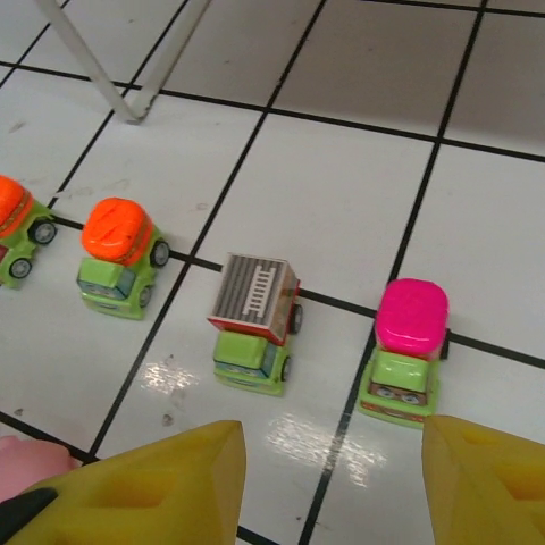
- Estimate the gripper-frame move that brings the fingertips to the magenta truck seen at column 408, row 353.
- Go 2.8 cm to the right, 2.4 cm down and 6.4 cm forward.
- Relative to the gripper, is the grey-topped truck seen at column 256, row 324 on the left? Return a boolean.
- True
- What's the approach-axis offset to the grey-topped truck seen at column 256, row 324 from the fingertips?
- 7.4 cm more.
